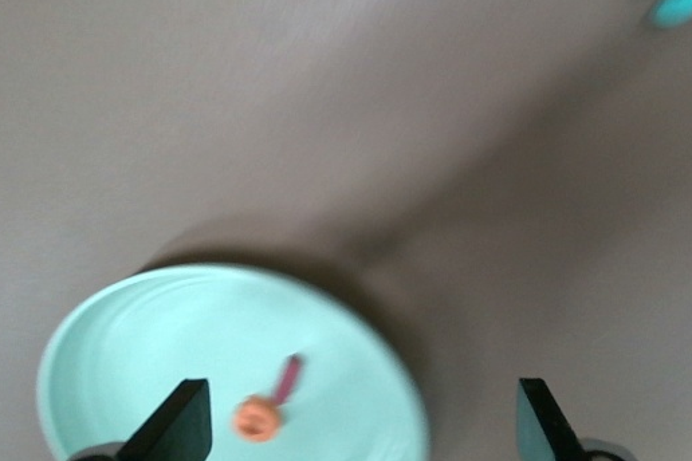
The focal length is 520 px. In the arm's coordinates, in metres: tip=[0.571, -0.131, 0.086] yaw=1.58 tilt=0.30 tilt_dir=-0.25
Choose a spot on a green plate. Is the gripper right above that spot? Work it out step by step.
Green plate: pixel (128, 335)
Spot straight below the gripper: (391, 251)
Error right in the picture ≈ -0.137 m
Error up in the picture ≈ -0.046 m
Picture right, in the arm's axes = (cos(yaw), sin(yaw)) = (cos(1.58), sin(1.58)) = (-0.009, 1.000)
Picture up, in the arm's axes = (-sin(yaw), cos(yaw)) = (-1.000, -0.009)
Move = error right × picture right + error up × picture up = -0.137 × (-0.009, 1.000) + (-0.046) × (-1.000, -0.009) = (0.047, -0.137) m
Goal = tip + move = (0.571, -0.131) + (0.047, -0.137) = (0.618, -0.268) m
Distance to move = √(0.047² + (-0.137)²) = 0.145 m
Lined up (within 0.02 m)? 0.145 ≥ 0.02, so no
